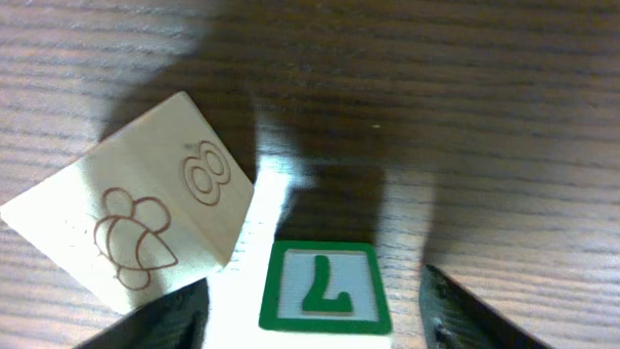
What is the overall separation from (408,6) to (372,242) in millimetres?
61

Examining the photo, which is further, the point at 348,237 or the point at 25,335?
the point at 25,335

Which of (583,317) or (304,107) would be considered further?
(583,317)

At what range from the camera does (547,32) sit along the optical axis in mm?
69

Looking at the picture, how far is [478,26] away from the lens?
0.226 ft

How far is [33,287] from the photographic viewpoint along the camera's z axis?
10.9 cm

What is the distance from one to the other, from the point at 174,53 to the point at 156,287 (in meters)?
0.050

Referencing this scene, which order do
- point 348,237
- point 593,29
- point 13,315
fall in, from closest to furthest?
point 593,29 < point 348,237 < point 13,315

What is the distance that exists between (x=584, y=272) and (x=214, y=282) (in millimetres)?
113

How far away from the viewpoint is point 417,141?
81 mm

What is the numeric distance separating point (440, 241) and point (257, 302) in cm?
6.1

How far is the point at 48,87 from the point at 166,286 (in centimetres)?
5.6

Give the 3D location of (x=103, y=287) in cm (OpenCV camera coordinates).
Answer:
(-4.1, 2.3, 6.6)

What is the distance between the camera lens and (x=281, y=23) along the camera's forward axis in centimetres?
7.0

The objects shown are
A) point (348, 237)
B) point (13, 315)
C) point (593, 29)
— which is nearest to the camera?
point (593, 29)

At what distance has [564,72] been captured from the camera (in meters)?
0.072

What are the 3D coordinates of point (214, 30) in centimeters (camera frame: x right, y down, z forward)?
(-2.1, -3.1, 7.1)

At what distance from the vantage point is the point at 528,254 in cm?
9.6

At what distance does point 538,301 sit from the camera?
0.104 m

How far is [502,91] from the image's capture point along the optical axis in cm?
7.5

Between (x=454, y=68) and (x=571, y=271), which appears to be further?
(x=571, y=271)

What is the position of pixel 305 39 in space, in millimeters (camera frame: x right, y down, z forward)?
(-1, -29, 71)

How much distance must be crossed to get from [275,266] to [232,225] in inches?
0.83
